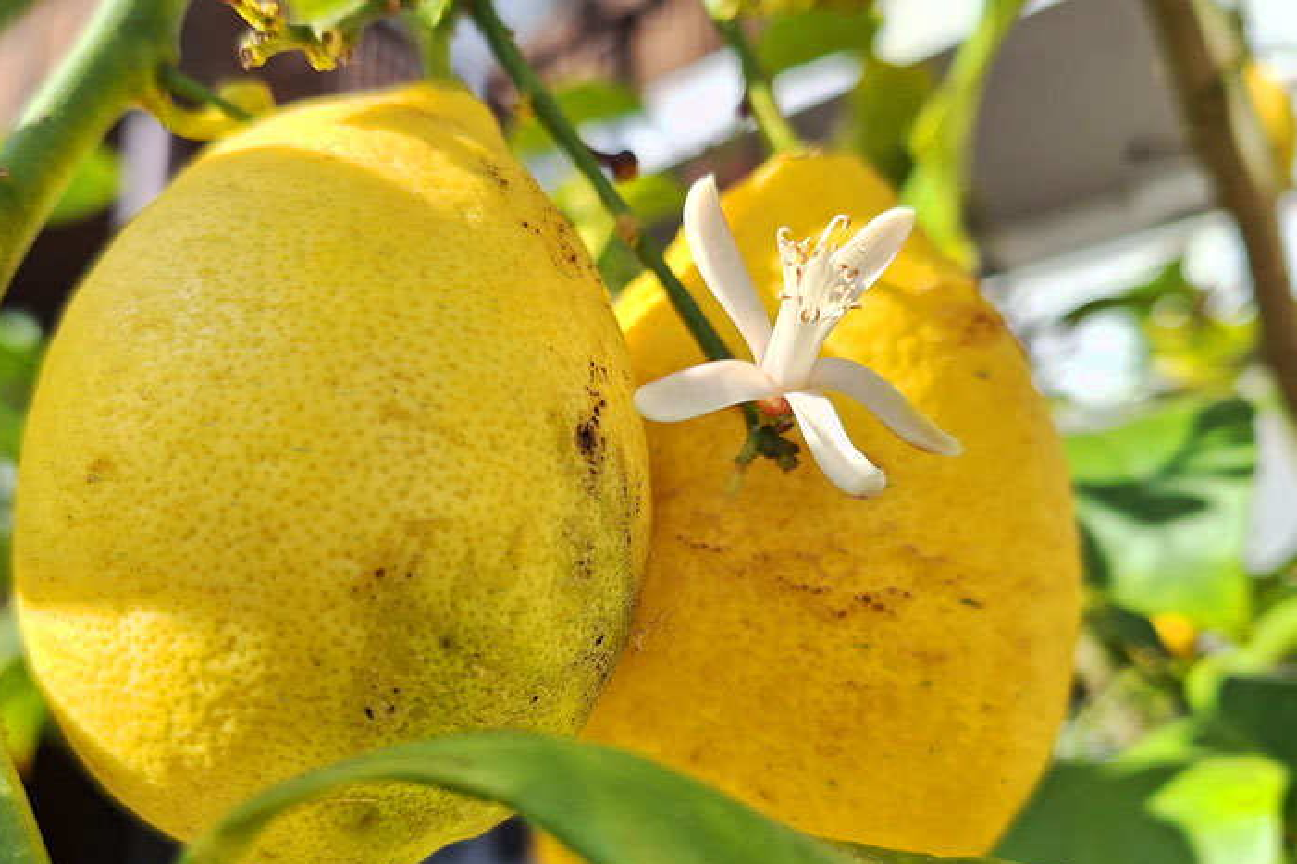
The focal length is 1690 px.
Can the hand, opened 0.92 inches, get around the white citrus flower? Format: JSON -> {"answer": false}
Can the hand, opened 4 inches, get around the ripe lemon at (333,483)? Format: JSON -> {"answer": true}
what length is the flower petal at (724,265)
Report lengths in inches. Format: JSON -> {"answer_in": 0.8}
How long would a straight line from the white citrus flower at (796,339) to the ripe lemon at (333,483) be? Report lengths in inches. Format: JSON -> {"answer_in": 2.1}
